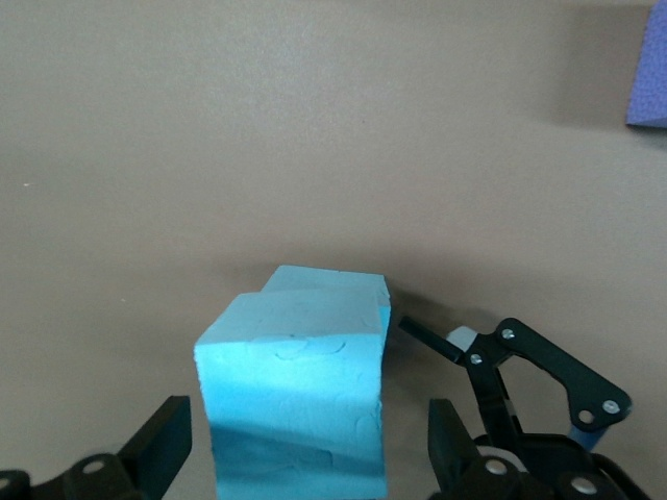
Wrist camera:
**Which is nearer to us in this shot, pixel x=72, y=381 or pixel x=496, y=61? Answer in a sentence.**
Of pixel x=72, y=381 and pixel x=496, y=61, the one in front from the camera's view is pixel x=496, y=61.

**Which is nearer to us in this shot, pixel x=178, y=107 or pixel x=36, y=434? Answer in a sentence.**
When pixel x=178, y=107 and pixel x=36, y=434 are compared by distance to the camera, the closer is pixel x=178, y=107.

**How far from pixel x=43, y=52 is pixel x=16, y=314? Answer in a sentence.**
Measured in 3D, the distance from pixel x=16, y=314 to pixel x=43, y=52 is 158 mm.

